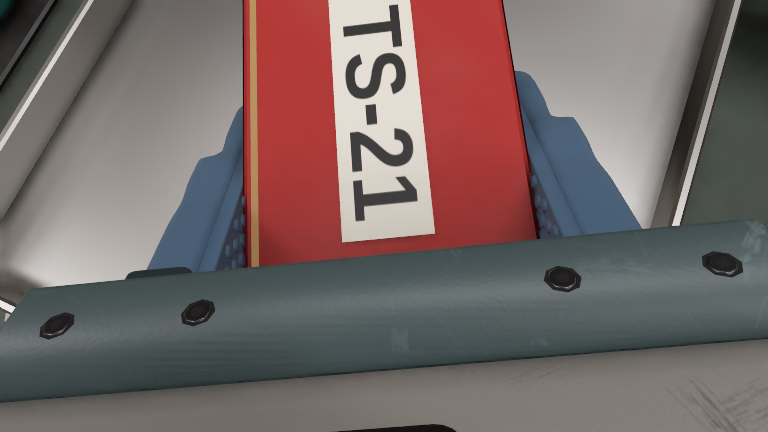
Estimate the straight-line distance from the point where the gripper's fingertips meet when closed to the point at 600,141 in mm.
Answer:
90

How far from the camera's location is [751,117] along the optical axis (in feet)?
1.008

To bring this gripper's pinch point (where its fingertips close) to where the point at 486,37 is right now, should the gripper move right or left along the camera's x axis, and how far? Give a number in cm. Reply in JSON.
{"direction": "right", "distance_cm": 2.4}

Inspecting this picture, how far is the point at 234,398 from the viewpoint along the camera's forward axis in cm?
6.2

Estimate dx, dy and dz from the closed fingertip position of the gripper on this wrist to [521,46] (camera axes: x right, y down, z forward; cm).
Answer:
(5.5, -3.8, 5.2)

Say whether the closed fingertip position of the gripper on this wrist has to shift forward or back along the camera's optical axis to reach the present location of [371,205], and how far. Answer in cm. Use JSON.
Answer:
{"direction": "back", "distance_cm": 4.5}

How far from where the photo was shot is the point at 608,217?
0.322 feet

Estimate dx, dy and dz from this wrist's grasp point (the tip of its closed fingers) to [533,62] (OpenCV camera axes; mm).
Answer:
(59, -31, 50)

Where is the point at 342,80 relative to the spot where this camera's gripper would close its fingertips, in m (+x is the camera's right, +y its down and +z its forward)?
(-0.010, -0.002, -0.036)

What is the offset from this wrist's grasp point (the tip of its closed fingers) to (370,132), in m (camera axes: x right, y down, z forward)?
(-0.003, 0.011, -0.040)

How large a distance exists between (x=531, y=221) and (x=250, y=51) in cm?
7.8

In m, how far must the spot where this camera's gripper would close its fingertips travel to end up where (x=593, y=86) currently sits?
0.095

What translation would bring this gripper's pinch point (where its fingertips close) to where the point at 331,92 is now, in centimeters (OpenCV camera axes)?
(-1.3, 0.1, -3.6)

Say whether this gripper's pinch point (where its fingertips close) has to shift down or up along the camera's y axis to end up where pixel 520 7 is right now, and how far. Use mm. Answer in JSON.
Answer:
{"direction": "up", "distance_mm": 56}

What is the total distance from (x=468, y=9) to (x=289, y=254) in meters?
0.072

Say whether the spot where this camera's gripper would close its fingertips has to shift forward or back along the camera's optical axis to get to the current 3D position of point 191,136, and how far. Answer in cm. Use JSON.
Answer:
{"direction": "forward", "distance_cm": 5.4}

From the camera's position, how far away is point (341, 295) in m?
0.074

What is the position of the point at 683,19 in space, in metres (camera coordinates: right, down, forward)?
(0.119, -0.078, 0.211)

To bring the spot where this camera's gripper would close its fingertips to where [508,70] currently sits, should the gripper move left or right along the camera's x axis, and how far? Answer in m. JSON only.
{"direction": "right", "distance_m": 0.028}

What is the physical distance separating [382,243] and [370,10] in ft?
0.191
